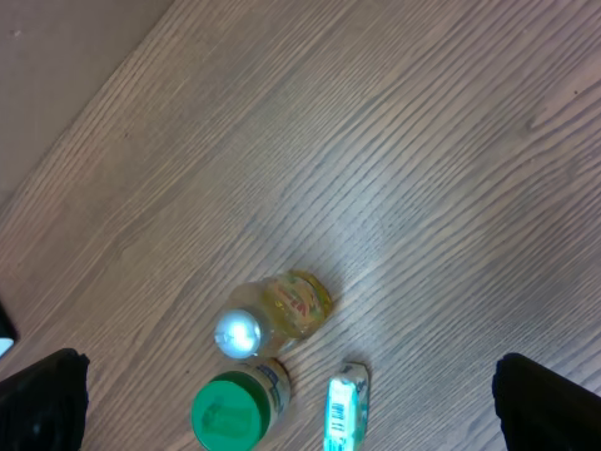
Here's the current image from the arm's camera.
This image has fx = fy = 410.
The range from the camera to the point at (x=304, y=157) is 42 centimetres.
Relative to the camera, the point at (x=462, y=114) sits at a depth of 38 centimetres.
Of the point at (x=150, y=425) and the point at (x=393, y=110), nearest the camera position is the point at (x=393, y=110).
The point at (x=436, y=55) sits 38 centimetres from the camera.
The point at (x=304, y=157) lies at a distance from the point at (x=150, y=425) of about 34 centimetres.
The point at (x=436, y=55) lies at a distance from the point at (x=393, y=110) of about 6 centimetres.
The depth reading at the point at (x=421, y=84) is 39 centimetres.
